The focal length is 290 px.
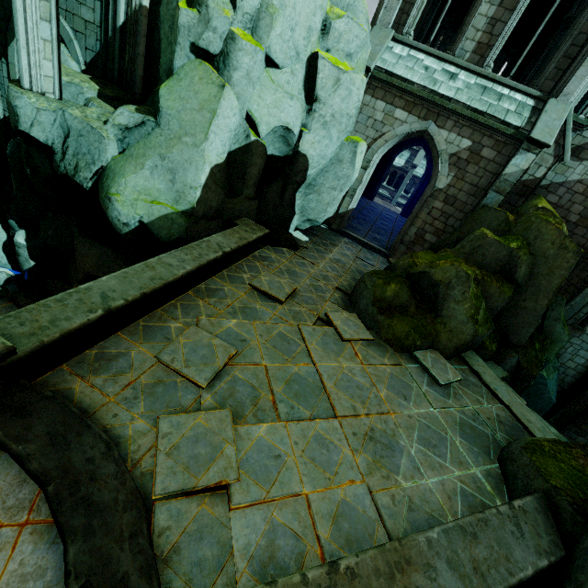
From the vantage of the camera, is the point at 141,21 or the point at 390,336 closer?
the point at 390,336

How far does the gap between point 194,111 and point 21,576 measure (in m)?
8.53

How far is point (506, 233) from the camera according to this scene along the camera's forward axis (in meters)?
10.1

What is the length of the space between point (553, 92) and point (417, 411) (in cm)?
1219

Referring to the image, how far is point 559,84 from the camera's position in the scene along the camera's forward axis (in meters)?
10.1

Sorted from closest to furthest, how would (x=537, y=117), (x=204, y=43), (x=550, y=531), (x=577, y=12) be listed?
(x=550, y=531) < (x=204, y=43) < (x=537, y=117) < (x=577, y=12)

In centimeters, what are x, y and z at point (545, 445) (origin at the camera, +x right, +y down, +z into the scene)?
(480, 289, 562)

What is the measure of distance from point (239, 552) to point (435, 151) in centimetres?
1356

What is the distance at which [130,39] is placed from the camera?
950 cm

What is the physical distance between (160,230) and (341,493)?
7.30m

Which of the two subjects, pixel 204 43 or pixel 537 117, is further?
pixel 537 117

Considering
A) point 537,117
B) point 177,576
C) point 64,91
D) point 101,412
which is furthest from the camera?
point 537,117

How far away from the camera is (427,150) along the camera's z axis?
20.8m

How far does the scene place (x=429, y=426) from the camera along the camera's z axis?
5992 millimetres

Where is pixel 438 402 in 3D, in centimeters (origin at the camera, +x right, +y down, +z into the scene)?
(328, 247, 667)

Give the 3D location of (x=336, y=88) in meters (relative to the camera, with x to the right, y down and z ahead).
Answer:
(1.25, -6.00, 8.59)

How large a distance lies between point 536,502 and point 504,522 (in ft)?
3.23

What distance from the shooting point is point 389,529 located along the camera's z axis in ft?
13.3

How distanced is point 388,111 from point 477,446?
1187 cm

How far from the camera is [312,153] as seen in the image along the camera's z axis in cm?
961

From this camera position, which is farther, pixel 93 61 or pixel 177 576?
pixel 93 61

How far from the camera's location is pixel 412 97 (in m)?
11.2

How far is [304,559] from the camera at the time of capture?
350cm
